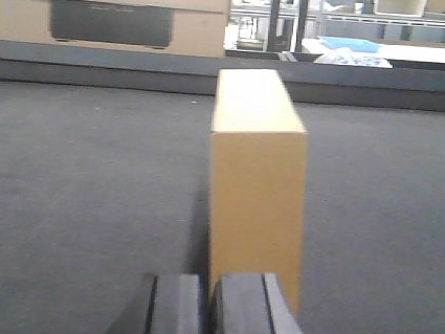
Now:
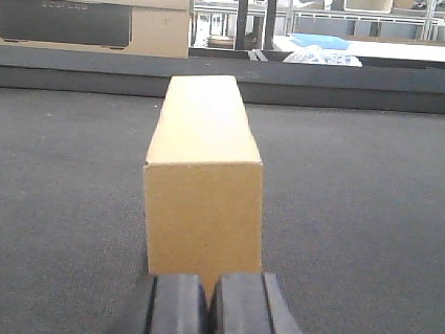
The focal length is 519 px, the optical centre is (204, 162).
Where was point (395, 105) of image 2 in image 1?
[423, 104]
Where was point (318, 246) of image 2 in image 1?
[347, 224]
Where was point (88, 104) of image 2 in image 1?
[131, 99]
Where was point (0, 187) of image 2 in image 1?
[62, 169]
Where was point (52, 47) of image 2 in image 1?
[99, 47]
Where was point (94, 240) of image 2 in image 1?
[148, 213]
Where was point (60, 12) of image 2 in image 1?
[106, 14]
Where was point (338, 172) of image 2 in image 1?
[367, 163]
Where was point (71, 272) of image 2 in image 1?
[131, 237]
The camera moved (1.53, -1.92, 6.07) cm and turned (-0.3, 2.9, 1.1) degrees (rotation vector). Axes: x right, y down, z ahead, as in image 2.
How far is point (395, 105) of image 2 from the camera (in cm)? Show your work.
Same point in image 1: (423, 104)
Lens distortion: small
Corrected for the turn = (423, 104) rotated by (0.3, -2.9, -1.1) degrees = (392, 99)
Shift in y = 99 - 105 = -6 px, too small to triangulate
Depth by eye ~ 101.4 cm
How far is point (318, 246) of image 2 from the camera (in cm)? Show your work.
Same point in image 1: (347, 224)
Lens distortion: small
Corrected for the turn = (347, 224) rotated by (0.3, -2.9, -1.1) degrees = (320, 218)
Shift in y = 218 - 246 = -28 px
Pixels from centre = 218 - 162 = 56 px
Depth = (focal length * move down - pixels from centre * move ahead) / shift = (519 * (-1.92) - 56 * 6.07) / (-28) = (-996.48 - 339.92) / (-28) = -1336.4 / (-28) = 47.7 cm
